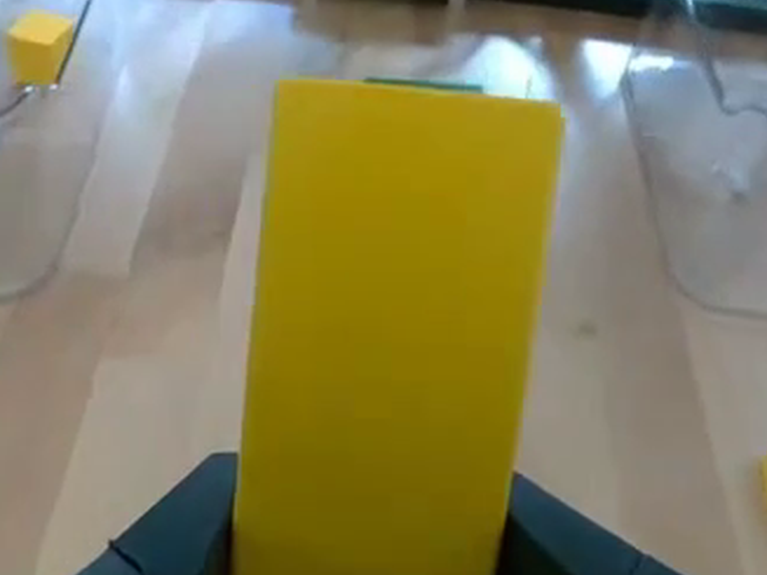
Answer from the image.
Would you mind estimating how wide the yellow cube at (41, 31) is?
about 1.4 inches
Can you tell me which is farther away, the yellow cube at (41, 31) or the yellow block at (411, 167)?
the yellow cube
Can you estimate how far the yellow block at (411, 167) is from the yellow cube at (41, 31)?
about 17.2 inches
